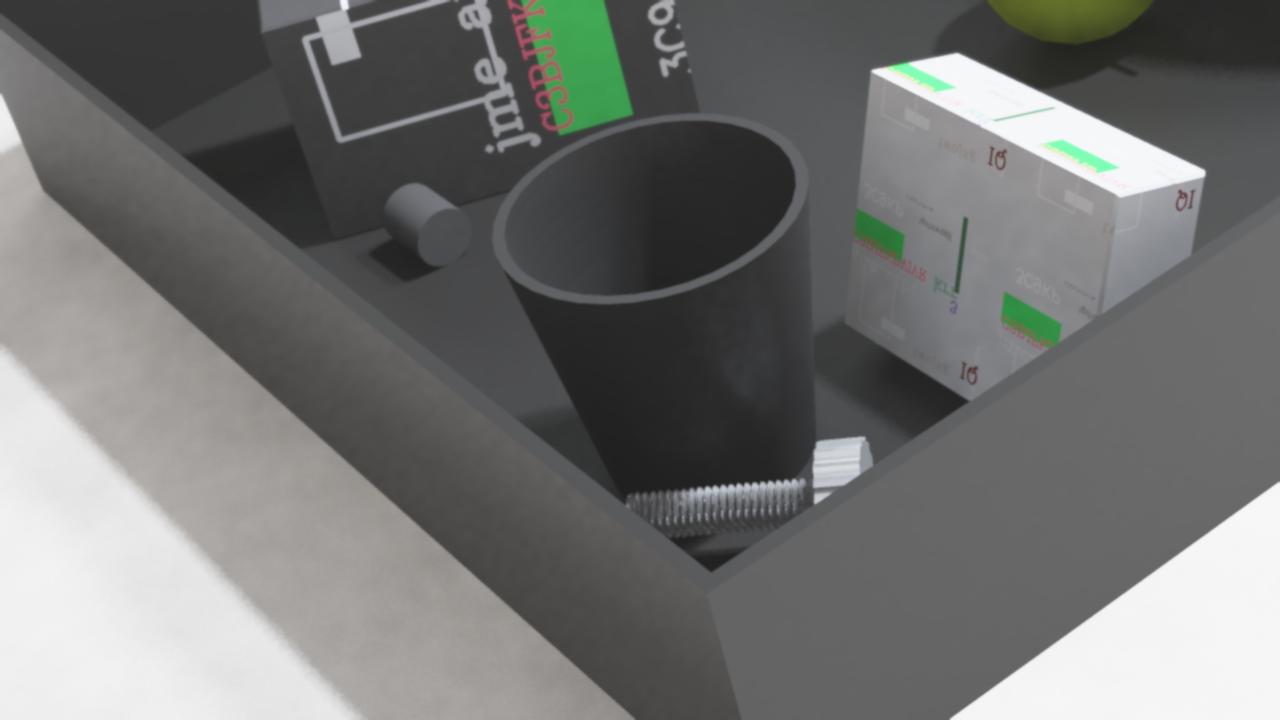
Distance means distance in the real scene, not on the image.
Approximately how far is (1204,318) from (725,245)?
0.136m

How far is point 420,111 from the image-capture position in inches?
28.95

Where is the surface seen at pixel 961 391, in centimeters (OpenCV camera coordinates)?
(8.0, 0.8, 62.0)

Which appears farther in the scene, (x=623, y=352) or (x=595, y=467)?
(x=595, y=467)

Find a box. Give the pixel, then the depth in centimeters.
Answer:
[1001,220], 59.4 centimeters

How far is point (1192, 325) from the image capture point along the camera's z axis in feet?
1.791

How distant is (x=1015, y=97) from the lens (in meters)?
0.612

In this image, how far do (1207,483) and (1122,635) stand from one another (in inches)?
1.63

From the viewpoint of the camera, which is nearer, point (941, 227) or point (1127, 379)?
point (1127, 379)

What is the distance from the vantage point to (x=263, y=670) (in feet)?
2.019

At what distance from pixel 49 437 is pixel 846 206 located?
9.32 inches

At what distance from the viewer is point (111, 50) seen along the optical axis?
0.813 meters

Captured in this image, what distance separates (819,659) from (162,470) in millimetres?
242

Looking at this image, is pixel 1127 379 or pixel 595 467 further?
pixel 595 467

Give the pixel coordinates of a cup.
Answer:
(691, 345)

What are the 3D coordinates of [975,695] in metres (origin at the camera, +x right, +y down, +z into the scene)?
(0.075, 0.075, 0.555)

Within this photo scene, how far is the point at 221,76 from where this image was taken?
0.841 metres

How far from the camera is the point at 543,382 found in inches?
26.69

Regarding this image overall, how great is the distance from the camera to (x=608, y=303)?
1.859ft
